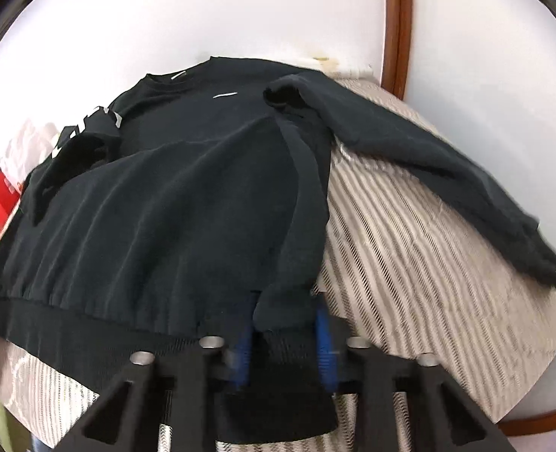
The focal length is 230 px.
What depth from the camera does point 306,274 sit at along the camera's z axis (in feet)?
0.393

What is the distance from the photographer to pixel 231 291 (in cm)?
12.1

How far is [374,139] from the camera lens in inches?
7.76

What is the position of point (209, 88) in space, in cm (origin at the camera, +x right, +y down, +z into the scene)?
(-14.6, -29.1, 41.7)

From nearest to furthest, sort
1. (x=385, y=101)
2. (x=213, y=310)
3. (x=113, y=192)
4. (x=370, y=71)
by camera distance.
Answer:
(x=213, y=310) < (x=113, y=192) < (x=385, y=101) < (x=370, y=71)

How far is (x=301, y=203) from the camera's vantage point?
0.475 ft

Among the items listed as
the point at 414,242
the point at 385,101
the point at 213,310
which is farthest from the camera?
the point at 385,101

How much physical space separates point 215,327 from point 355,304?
0.245 feet

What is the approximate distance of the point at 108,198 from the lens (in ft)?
0.530

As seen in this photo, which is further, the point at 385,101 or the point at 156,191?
the point at 385,101

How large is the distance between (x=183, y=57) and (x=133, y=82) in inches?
5.83

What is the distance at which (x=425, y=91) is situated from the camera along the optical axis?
39.7cm

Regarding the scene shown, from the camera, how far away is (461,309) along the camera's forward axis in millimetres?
102

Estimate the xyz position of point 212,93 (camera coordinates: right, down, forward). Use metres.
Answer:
(-0.130, -0.264, 0.398)

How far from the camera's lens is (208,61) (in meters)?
0.441

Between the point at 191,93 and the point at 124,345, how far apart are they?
1.531ft

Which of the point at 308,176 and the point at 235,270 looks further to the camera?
the point at 308,176

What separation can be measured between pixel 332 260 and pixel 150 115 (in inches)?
16.78

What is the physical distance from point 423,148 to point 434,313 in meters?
0.146

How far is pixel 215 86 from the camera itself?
16.55 inches

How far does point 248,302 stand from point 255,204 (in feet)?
0.243

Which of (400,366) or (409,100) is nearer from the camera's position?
(400,366)

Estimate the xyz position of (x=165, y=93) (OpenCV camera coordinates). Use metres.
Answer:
(-0.248, -0.297, 0.414)
